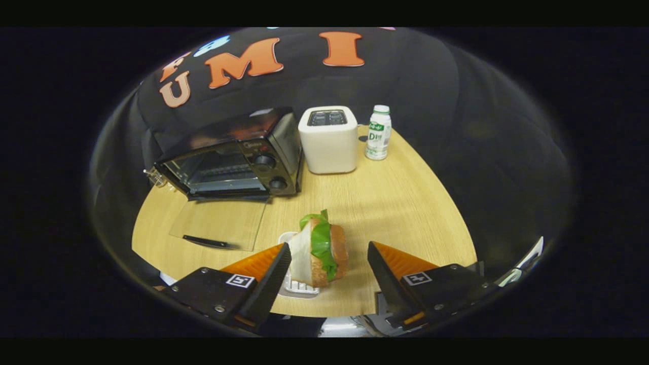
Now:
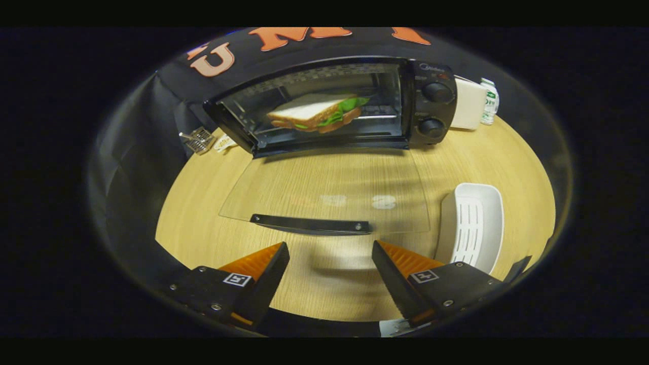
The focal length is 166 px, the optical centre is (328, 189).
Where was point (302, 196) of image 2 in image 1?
[211, 227]
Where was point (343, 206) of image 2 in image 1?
[231, 233]
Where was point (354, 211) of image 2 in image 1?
[236, 237]
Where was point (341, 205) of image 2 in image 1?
[230, 233]
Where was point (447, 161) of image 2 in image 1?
[302, 206]
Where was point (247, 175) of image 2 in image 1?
[186, 210]
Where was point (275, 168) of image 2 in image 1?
[201, 208]
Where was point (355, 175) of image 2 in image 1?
[239, 215]
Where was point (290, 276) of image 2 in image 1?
hidden
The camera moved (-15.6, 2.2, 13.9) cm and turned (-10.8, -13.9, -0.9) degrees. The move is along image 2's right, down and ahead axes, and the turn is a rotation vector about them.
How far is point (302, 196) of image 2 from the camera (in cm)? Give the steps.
In image 1: (211, 227)
Lens distortion: too large to triangulate
Estimated depth ≈ 24.8 cm
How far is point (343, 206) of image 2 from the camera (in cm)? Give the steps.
In image 1: (231, 233)
Lens distortion: too large to triangulate
Estimated depth ≈ 22.1 cm
